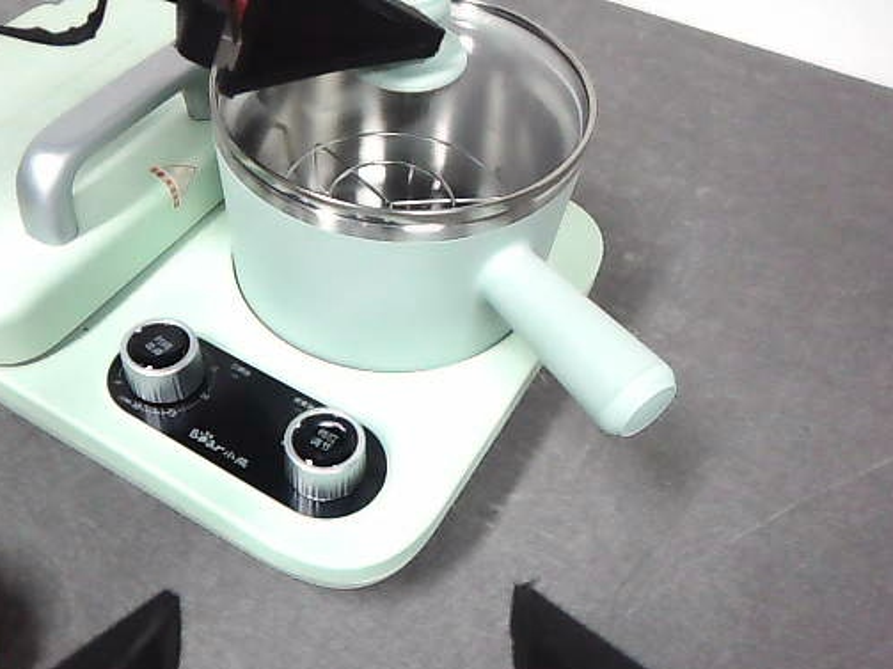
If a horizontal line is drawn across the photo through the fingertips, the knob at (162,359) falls above it.
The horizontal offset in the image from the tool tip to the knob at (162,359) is 8 centimeters to the left.
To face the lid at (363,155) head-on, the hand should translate 1 centimeter to the right and 5 centimeters up.
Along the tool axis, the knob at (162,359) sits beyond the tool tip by 22 centimeters.
